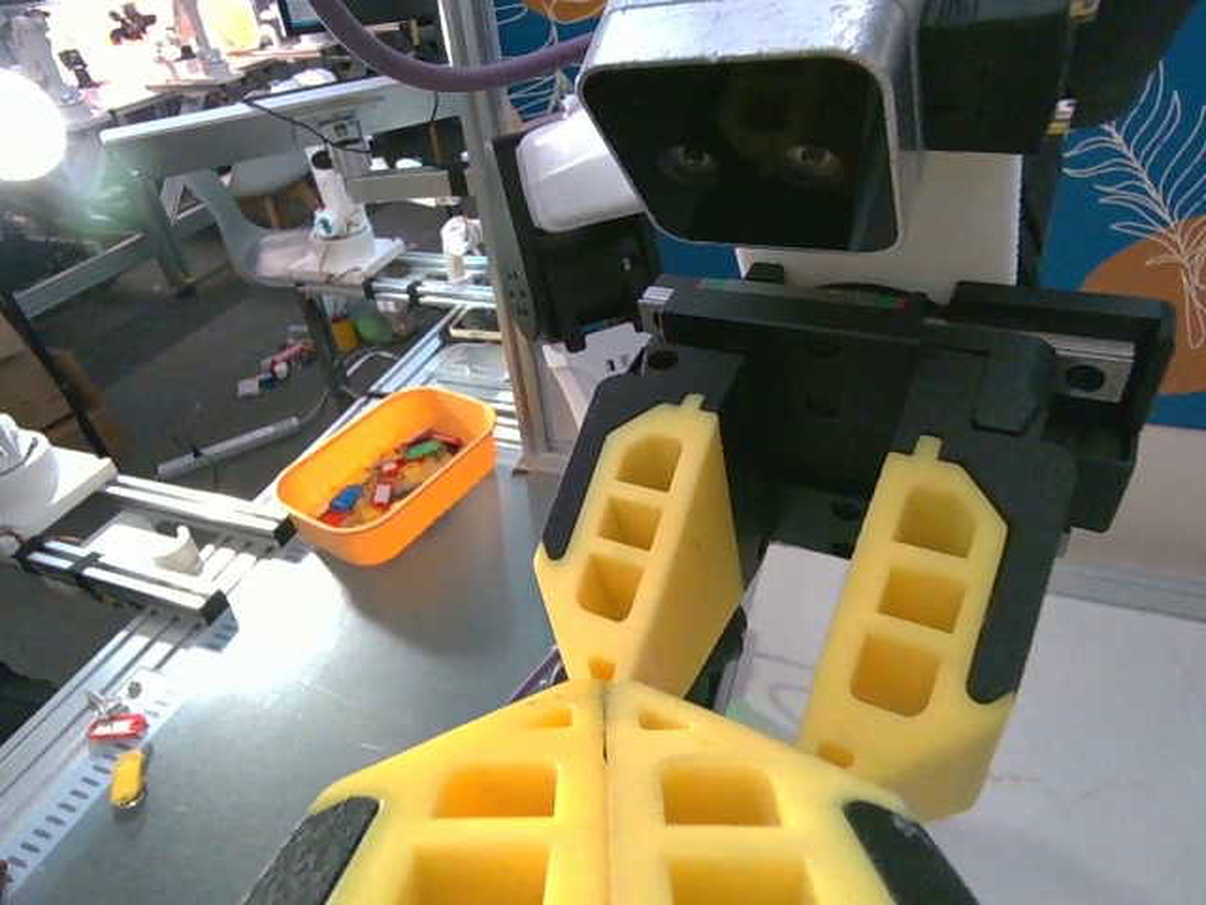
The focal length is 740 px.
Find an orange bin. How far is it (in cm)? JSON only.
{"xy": [417, 410], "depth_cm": 92.4}
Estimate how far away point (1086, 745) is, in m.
0.562
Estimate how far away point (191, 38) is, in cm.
337.3
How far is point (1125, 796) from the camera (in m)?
0.530
